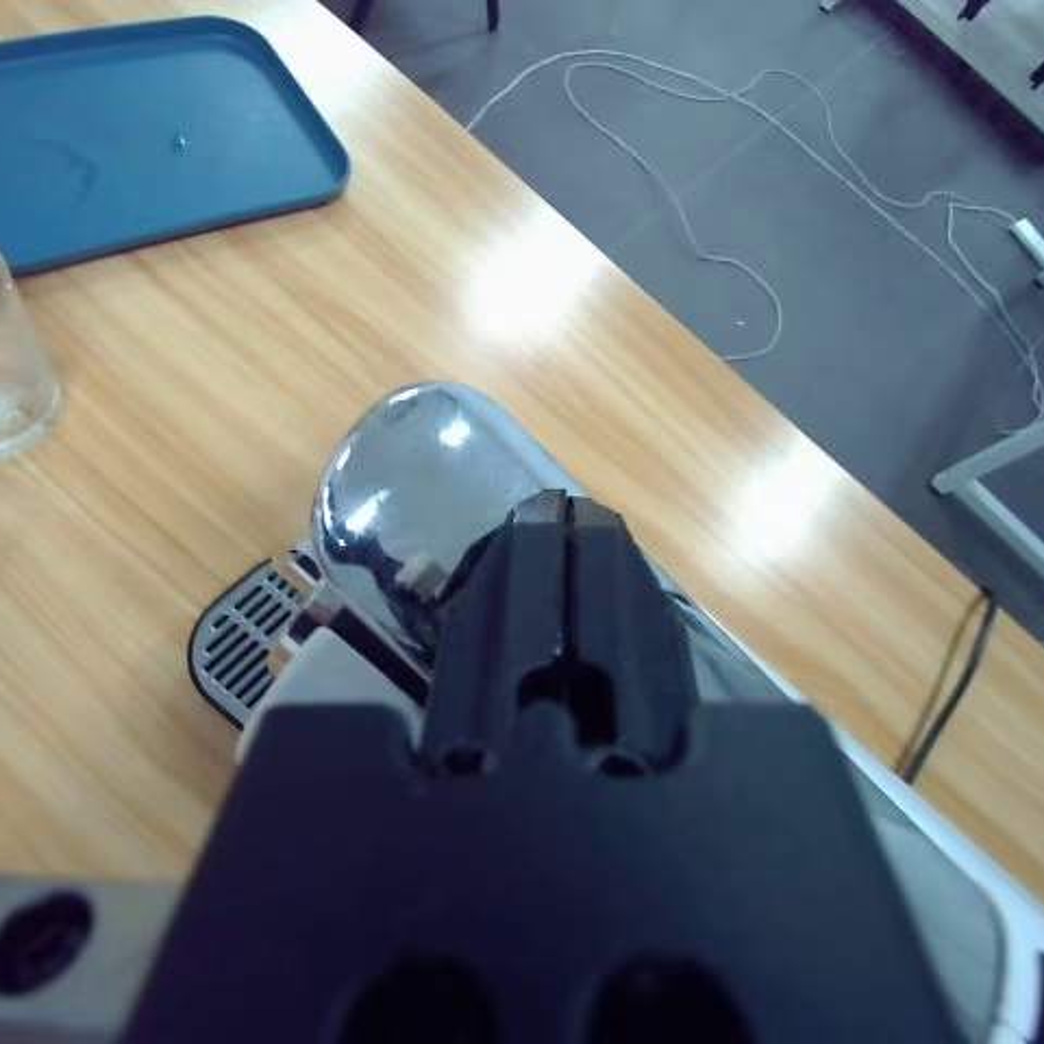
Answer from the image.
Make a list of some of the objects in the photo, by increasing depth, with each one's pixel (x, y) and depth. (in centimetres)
black cable: [912, 762]; 40.8 cm
black cable: [968, 620]; 47.7 cm

